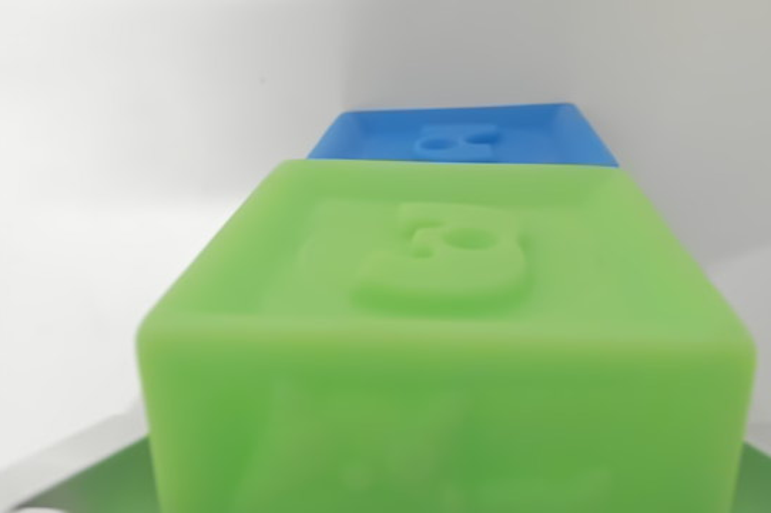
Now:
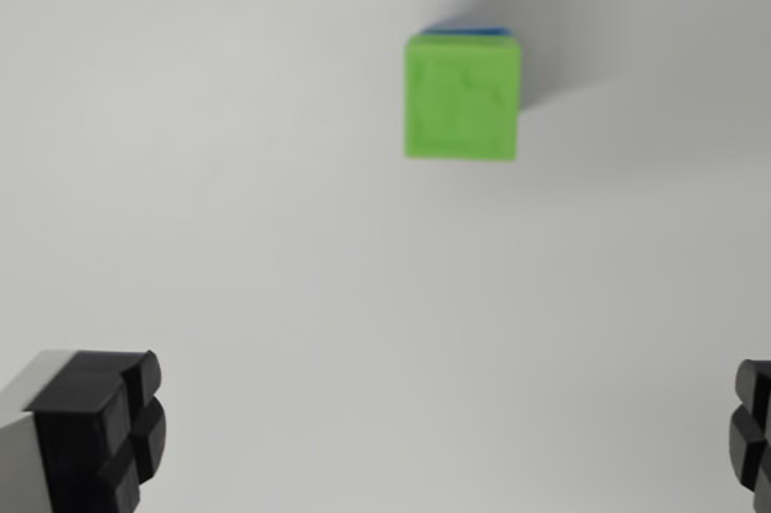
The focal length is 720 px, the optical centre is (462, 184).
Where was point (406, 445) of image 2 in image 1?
out of view
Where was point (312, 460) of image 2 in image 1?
out of view
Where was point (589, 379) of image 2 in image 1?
out of view
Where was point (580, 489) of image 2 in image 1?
out of view
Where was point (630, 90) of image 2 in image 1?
out of view
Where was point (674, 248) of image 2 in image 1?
out of view
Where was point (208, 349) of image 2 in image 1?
out of view
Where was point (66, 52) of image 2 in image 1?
out of view
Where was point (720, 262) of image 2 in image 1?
out of view
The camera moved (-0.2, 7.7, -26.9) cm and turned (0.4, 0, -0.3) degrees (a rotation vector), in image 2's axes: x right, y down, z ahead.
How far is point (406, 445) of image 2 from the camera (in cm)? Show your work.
In image 1: out of view, so can't triangulate
Depth by eye ≈ 51.5 cm
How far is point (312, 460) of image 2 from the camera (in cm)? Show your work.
In image 1: out of view, so can't triangulate
Depth by eye ≈ 51.9 cm
